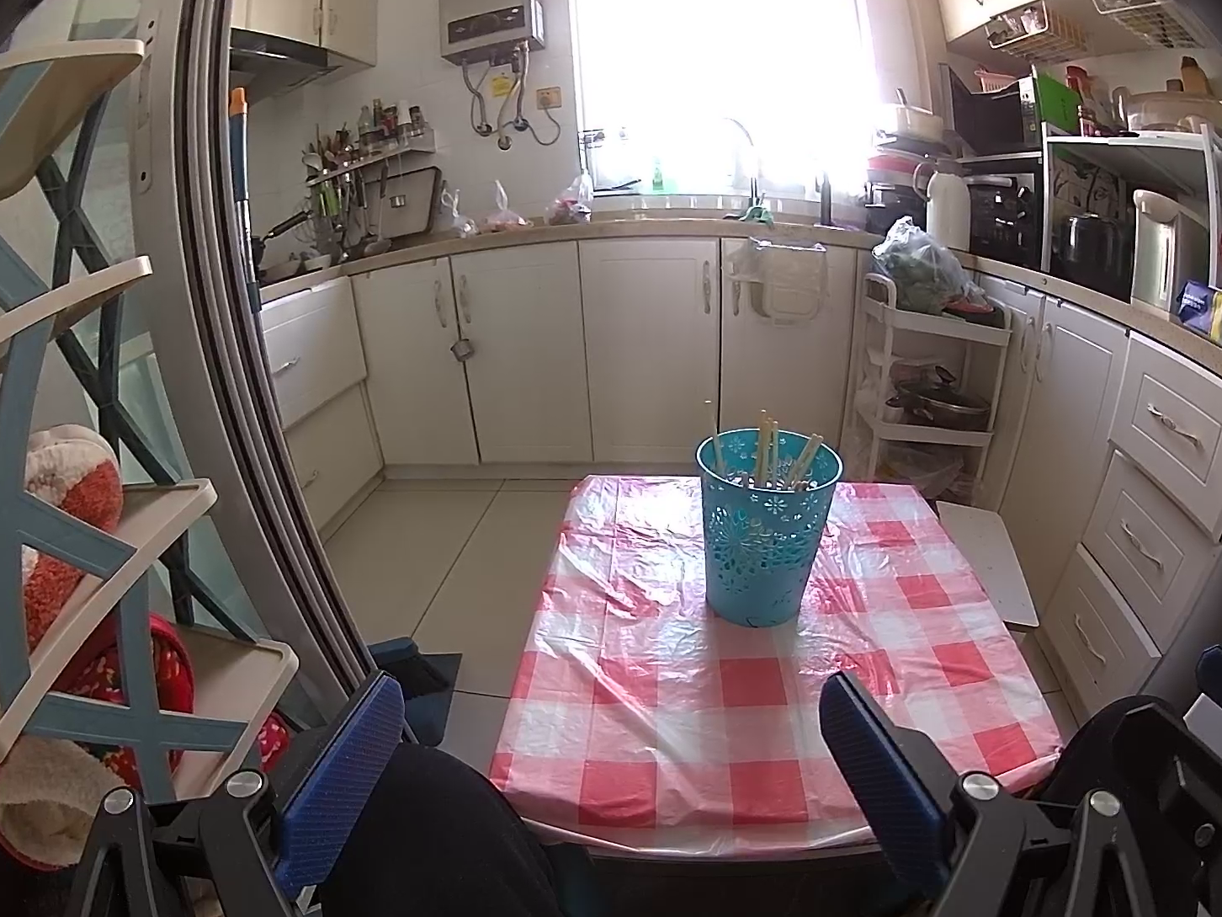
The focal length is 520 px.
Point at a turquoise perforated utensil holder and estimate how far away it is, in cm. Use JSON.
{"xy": [768, 535], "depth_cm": 41.5}
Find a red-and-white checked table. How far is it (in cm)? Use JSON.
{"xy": [680, 724], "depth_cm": 39.2}
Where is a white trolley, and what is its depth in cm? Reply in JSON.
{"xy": [932, 387], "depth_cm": 110.3}
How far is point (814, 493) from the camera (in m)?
0.392
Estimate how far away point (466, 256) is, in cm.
124.8
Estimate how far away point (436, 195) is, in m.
1.530
